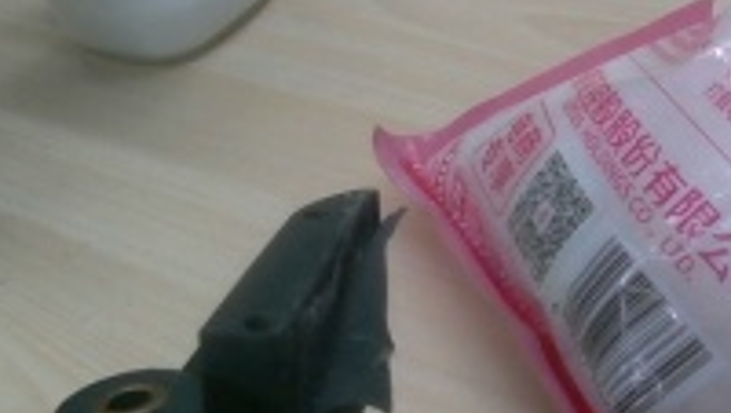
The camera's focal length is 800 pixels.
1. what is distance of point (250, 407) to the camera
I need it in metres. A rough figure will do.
0.07 metres.
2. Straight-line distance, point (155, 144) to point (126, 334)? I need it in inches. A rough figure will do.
3 inches.
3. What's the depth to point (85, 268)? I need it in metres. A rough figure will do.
0.25 metres.
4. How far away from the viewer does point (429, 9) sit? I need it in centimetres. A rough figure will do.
30 centimetres.
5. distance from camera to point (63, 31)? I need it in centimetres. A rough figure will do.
36 centimetres.
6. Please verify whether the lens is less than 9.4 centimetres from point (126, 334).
Nope.
